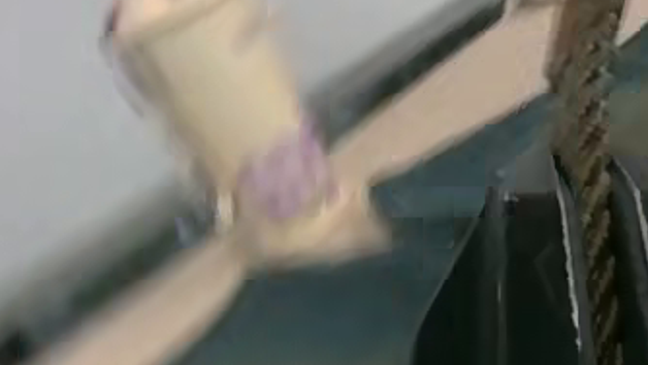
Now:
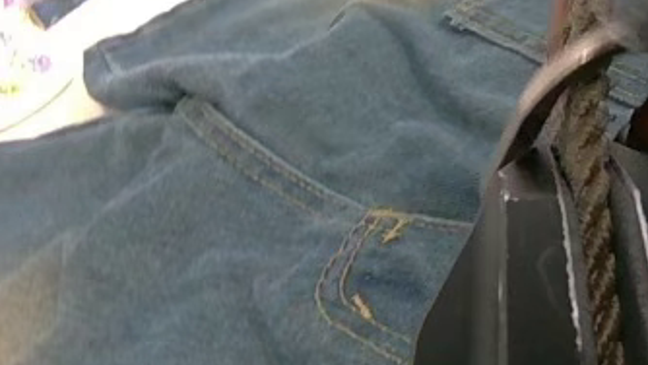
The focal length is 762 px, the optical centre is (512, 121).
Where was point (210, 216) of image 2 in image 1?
hidden
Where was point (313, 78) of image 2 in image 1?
hidden
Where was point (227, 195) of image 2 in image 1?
hidden
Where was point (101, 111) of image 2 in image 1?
[378, 237]
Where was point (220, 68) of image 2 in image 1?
hidden
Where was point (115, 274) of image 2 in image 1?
out of view
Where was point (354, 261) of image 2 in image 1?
out of view
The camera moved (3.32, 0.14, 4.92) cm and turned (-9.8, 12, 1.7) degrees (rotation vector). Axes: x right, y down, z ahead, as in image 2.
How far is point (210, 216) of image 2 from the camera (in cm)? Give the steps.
Same point in image 1: hidden, so can't triangulate
Depth ≈ 24.5 cm
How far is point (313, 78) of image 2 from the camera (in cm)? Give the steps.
Same point in image 1: hidden, so can't triangulate
Depth ≈ 27.6 cm
